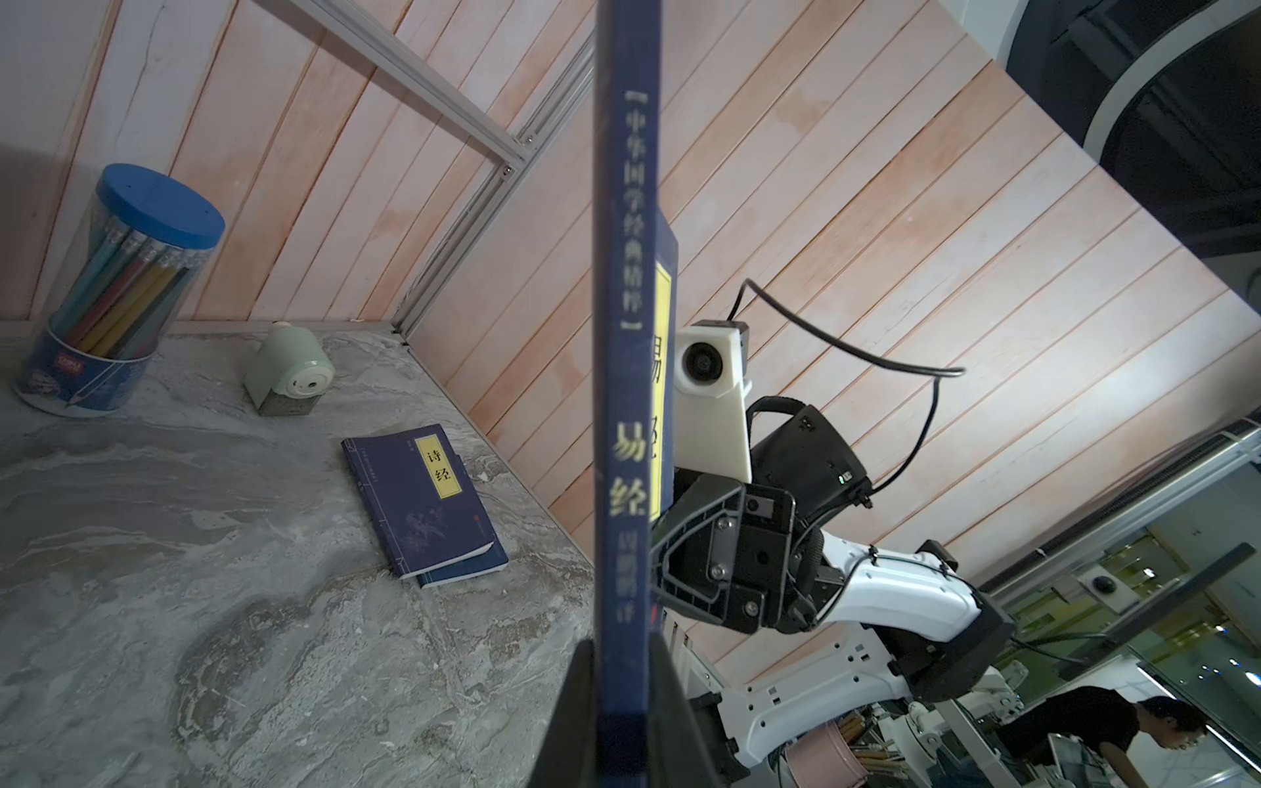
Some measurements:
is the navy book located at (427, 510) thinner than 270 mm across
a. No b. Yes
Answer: b
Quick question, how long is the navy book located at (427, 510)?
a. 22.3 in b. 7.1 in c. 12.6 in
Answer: b
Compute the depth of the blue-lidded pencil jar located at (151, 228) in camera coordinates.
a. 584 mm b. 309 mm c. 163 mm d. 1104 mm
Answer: b
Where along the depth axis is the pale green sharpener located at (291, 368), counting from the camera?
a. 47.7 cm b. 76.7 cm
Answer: a
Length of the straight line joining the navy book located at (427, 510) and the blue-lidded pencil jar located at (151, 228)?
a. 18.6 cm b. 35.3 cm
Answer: b
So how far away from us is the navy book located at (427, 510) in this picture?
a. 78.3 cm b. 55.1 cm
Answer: b
